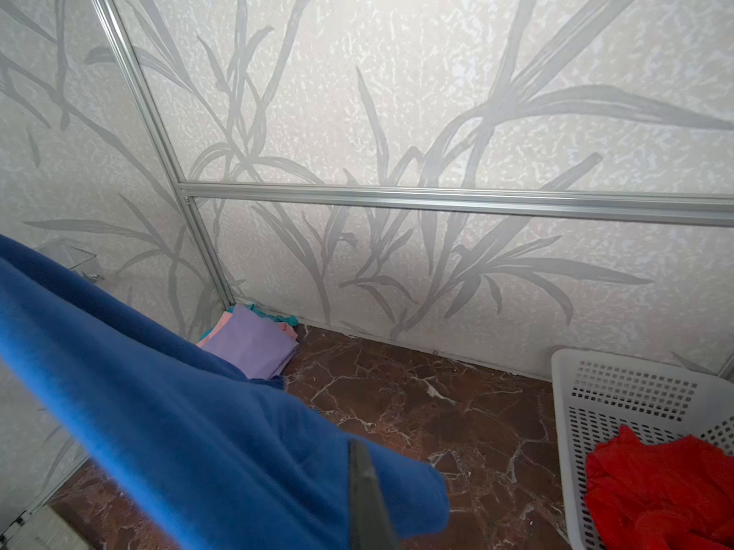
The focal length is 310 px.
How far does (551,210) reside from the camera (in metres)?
0.513

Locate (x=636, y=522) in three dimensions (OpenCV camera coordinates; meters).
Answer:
(0.348, 0.301, 0.428)

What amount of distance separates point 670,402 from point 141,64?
1269 millimetres

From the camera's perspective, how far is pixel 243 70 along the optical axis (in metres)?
0.616

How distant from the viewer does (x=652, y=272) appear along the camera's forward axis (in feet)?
1.816

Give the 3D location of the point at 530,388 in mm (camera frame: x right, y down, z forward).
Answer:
(348, 229, 694)

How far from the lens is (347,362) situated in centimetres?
78.9

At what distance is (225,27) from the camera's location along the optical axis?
58.2 cm

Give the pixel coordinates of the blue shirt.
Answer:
(152, 404)

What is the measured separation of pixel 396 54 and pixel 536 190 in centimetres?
31.6

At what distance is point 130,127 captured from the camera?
718mm

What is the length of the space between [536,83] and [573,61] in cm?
4.4

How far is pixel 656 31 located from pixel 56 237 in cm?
105.9

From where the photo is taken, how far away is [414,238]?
2.233 feet

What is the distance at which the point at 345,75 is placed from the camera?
55.6cm

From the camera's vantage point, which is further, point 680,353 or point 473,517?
point 680,353

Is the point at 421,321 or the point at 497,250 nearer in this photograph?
the point at 497,250
